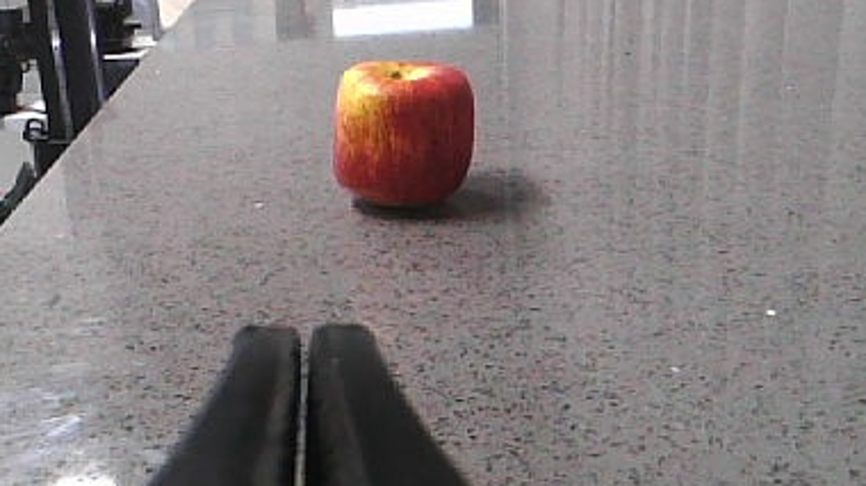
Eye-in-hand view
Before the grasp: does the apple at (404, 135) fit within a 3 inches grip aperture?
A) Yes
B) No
A
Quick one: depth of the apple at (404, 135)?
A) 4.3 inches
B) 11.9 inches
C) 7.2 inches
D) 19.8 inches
D
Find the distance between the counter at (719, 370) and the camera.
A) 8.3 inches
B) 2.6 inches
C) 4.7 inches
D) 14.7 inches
D
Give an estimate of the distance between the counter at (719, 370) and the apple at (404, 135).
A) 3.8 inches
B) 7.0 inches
B
